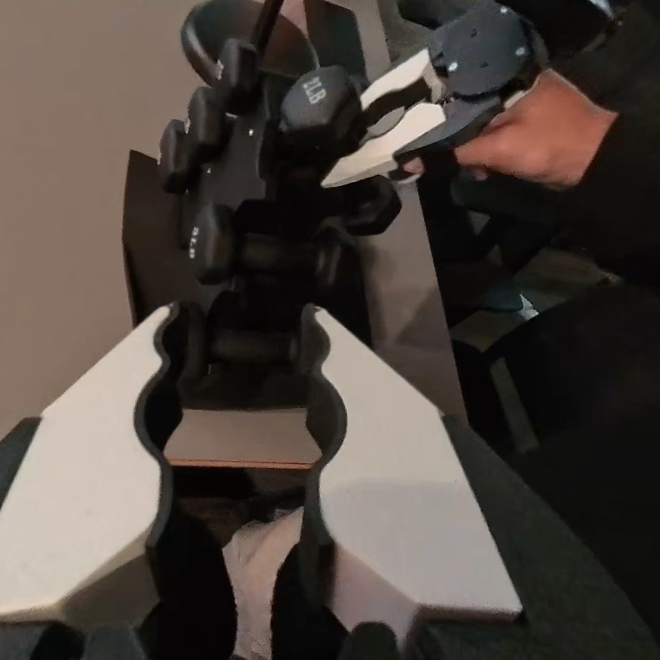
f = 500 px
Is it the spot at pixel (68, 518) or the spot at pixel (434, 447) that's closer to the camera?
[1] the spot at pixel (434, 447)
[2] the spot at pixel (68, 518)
2
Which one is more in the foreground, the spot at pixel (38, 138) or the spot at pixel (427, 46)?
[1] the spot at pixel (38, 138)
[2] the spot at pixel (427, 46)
2
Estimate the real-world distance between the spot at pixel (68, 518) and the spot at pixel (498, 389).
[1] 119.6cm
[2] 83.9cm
1
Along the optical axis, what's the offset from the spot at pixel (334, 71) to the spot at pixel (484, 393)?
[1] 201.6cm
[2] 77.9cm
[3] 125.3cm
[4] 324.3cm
2
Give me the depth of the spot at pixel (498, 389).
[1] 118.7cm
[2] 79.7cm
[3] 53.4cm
1
